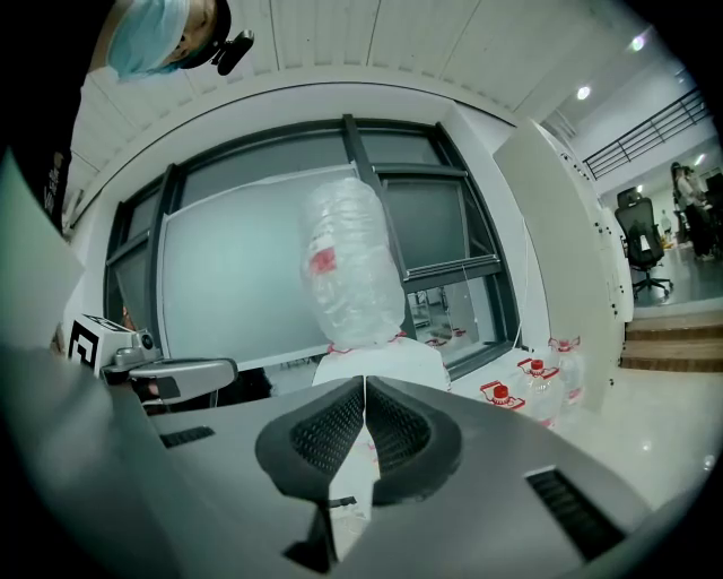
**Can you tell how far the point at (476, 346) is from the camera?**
The camera is 147.2cm from the point at (476, 346).

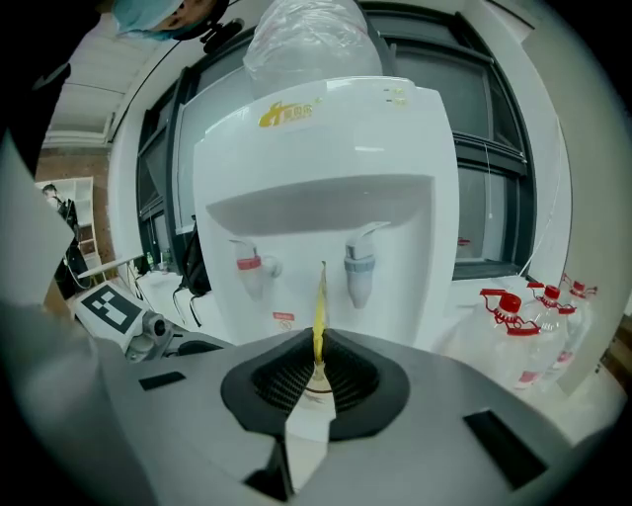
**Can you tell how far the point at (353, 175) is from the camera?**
The camera is 11.3cm from the point at (353, 175).

